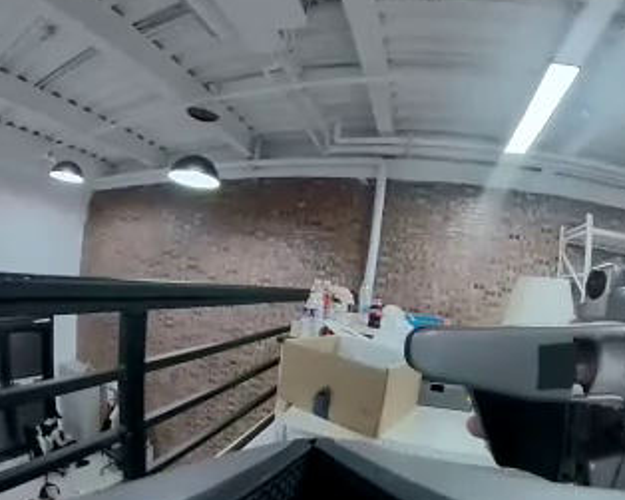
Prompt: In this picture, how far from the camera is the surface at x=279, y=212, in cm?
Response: about 403.1 centimeters

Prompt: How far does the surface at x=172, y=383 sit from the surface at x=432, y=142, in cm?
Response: about 490.8 centimeters

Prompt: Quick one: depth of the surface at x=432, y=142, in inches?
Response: about 119.1 inches

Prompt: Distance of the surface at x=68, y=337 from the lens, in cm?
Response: about 494.8 centimeters

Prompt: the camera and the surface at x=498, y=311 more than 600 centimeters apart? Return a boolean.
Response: false

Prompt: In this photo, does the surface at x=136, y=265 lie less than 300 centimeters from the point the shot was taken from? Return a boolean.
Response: false

